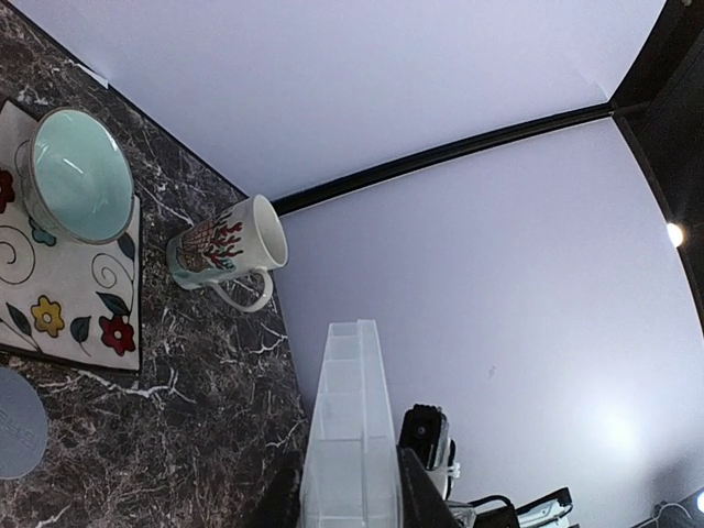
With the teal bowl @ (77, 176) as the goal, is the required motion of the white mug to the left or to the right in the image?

left

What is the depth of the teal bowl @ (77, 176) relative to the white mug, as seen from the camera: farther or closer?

closer

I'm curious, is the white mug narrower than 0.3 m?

yes

